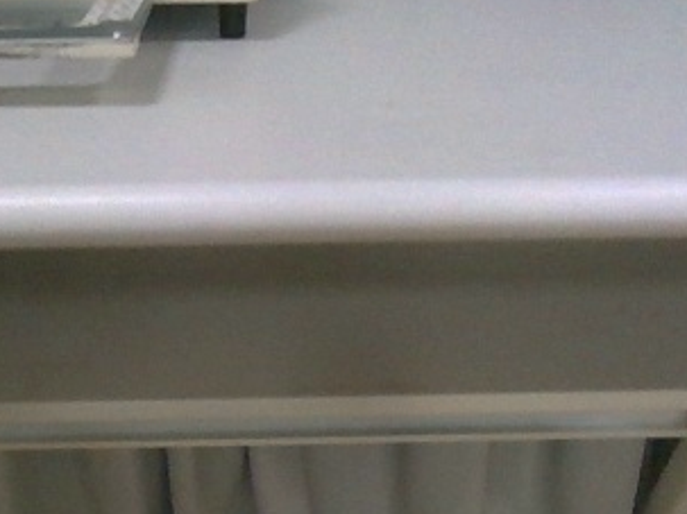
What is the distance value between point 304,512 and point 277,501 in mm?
31

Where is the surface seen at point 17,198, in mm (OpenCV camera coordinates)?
(-139, -26, 374)

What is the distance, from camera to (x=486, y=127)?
19.60 inches

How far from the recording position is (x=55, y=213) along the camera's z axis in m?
0.36

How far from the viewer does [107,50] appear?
46.2 cm

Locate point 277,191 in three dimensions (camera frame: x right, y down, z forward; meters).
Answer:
(-0.029, -0.028, 0.397)

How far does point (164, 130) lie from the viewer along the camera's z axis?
1.532 feet

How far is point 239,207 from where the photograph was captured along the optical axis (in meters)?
0.38

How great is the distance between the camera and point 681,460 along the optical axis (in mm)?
845

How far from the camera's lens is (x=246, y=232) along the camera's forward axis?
0.39 meters

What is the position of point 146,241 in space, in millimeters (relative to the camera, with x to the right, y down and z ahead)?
(-85, -7, 383)

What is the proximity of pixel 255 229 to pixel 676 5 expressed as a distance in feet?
2.00

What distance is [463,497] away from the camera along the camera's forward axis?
2.905 feet

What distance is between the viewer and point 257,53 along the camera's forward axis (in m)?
0.65

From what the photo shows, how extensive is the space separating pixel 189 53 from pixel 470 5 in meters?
0.30
